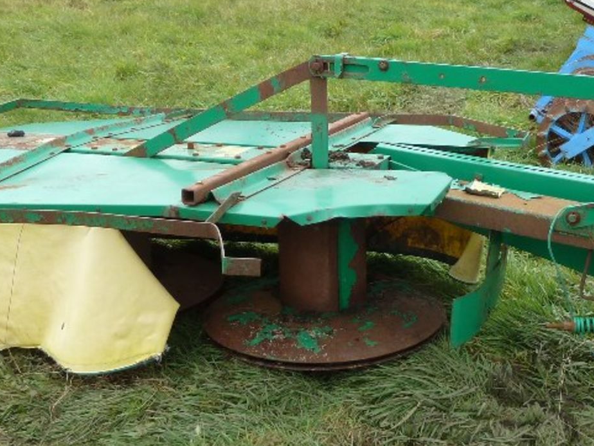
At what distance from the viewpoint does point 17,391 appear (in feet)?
10.3

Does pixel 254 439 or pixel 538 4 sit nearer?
pixel 254 439

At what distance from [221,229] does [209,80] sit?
135 inches

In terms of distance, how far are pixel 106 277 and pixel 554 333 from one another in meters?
1.73

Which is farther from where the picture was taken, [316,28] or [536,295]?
[316,28]

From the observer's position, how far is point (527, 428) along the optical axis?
9.35 feet

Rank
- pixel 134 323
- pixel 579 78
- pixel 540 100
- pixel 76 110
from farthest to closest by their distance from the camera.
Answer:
pixel 540 100
pixel 76 110
pixel 134 323
pixel 579 78

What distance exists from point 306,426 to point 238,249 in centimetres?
144

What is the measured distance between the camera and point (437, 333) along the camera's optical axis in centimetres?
336

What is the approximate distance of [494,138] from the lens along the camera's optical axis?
12.7 feet

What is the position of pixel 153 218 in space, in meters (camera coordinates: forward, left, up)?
(3.03, 0.49, 0.02)

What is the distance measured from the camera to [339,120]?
13.2 ft

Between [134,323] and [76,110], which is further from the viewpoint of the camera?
[76,110]

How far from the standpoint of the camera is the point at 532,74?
8.92 ft

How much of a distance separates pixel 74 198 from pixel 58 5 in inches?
305

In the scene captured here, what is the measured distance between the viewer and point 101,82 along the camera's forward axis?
7296 mm

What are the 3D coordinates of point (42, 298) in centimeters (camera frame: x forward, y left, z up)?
(322, 91, -27)

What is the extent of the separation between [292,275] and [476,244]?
0.81 m

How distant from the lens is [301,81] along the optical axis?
119 inches

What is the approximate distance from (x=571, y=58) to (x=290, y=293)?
3.38 meters

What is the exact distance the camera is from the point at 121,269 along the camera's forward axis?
3.05 metres

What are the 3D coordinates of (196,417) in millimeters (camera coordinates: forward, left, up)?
(2954, 334, -648)

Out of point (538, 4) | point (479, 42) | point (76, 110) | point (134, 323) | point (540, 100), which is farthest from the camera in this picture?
point (538, 4)
